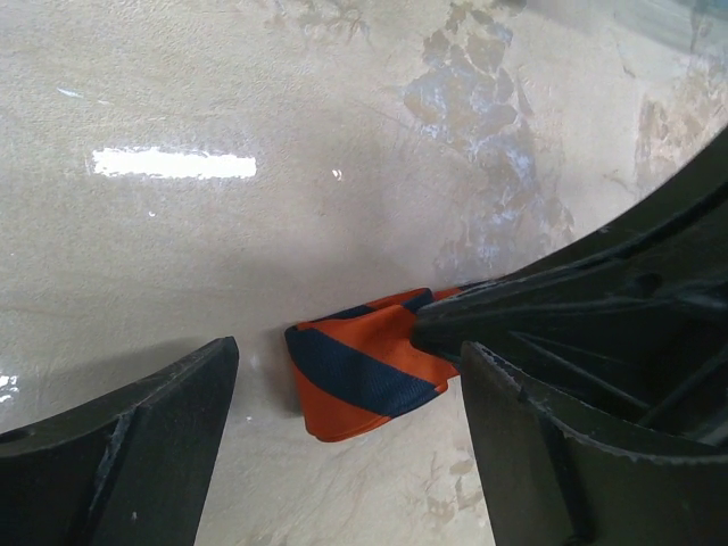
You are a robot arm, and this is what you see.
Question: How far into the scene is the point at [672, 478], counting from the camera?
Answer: It's 0.046m away.

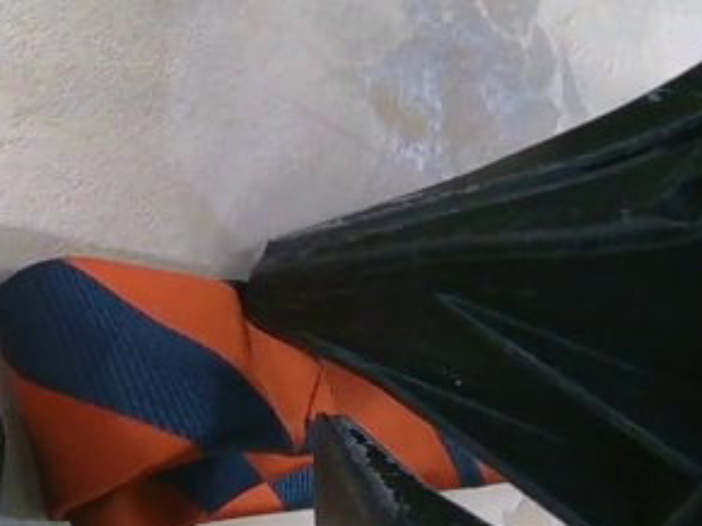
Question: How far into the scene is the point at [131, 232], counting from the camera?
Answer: It's 0.166m away.

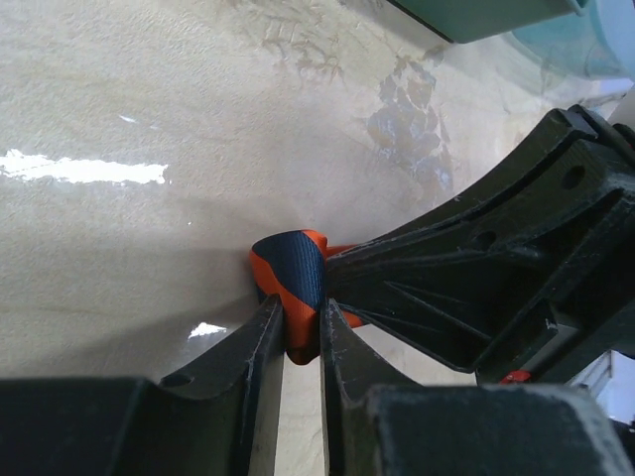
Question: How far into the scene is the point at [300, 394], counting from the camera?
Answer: It's 0.195m away.

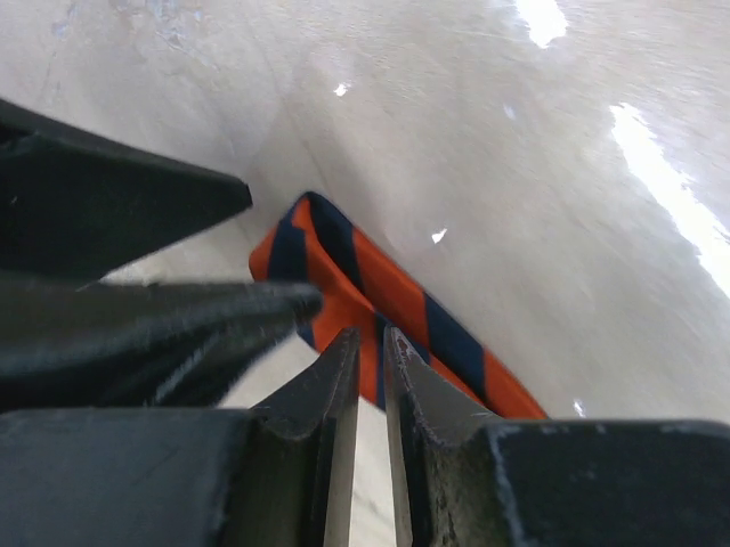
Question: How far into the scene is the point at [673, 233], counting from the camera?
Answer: It's 0.134m away.

